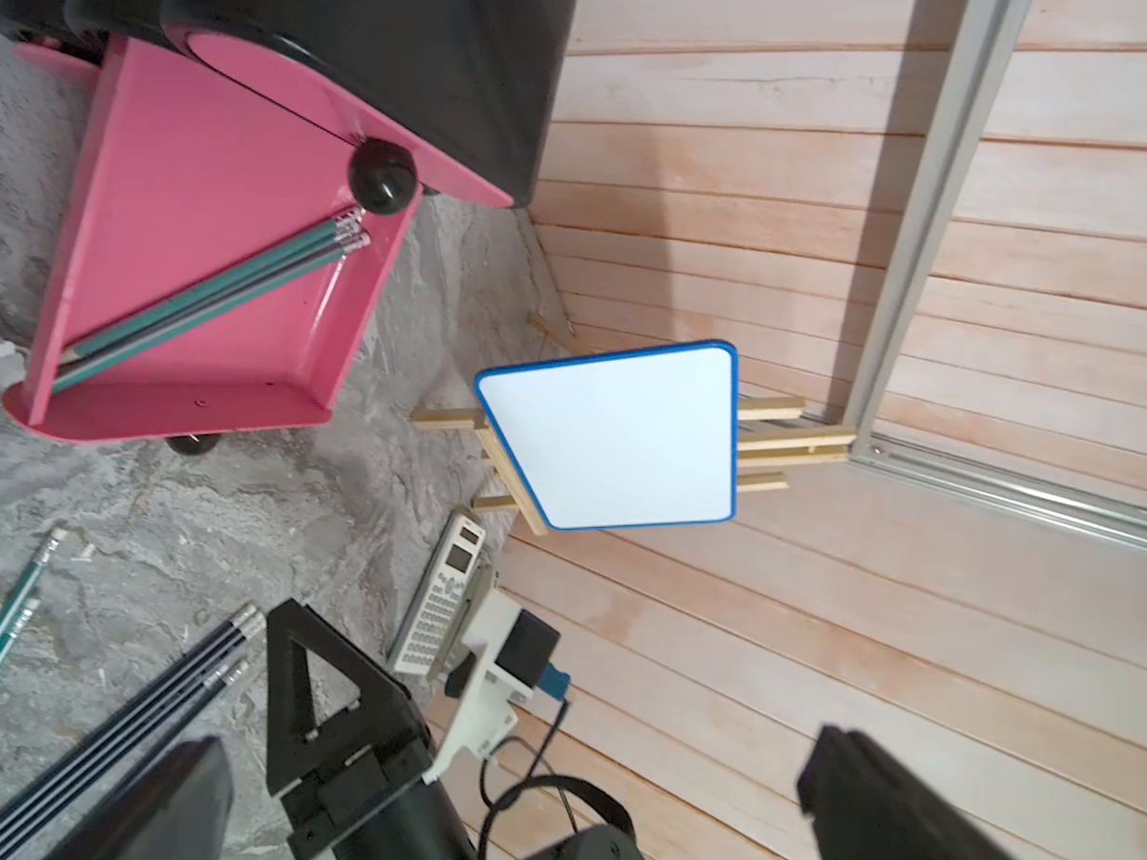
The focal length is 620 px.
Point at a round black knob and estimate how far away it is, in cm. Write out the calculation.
Pixel: (383, 170)
Edges: (349, 169), (418, 186)
Span in the image = sqrt((418 - 349)^2 + (186 - 169)^2) = 71 px
Real span ≈ 3.0 cm
Distance = focal length * real span / span in the image = 620 * 3.0 / 71 = 26.2 cm
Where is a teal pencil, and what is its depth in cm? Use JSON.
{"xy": [346, 224], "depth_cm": 36.9}
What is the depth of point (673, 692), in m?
0.747
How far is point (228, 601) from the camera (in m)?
0.454
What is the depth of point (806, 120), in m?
0.489
